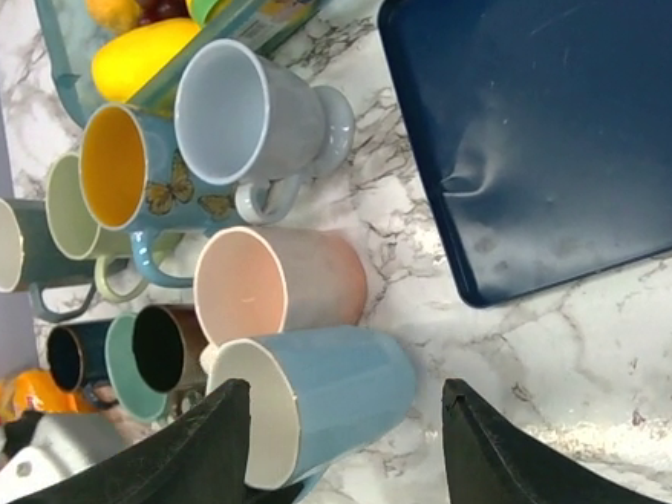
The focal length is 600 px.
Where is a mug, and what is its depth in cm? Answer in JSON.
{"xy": [268, 127], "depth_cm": 35.0}
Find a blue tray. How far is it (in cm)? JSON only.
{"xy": [616, 104], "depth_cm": 32.3}
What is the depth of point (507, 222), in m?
0.364
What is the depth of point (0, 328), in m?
0.738
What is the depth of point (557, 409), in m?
0.361
